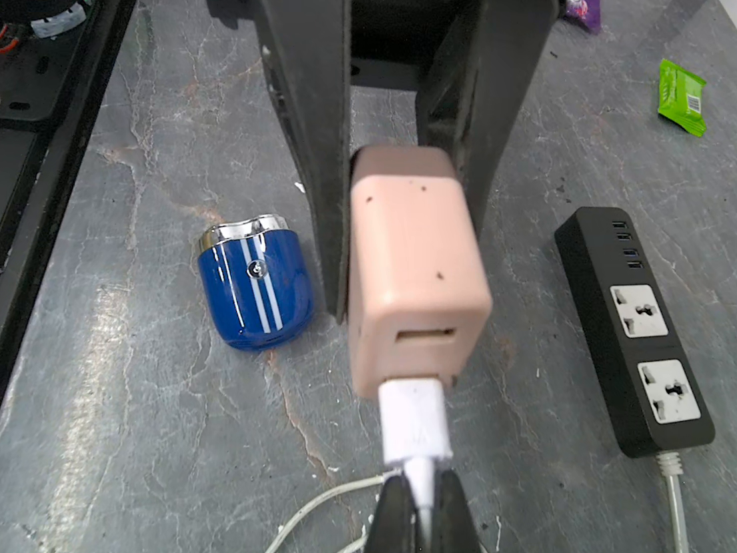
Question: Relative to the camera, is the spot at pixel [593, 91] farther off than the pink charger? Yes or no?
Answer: yes

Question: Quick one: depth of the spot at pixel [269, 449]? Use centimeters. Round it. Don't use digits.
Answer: twenty-five centimetres

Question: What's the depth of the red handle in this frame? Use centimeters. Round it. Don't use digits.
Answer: no red handle visible

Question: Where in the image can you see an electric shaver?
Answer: [255, 287]

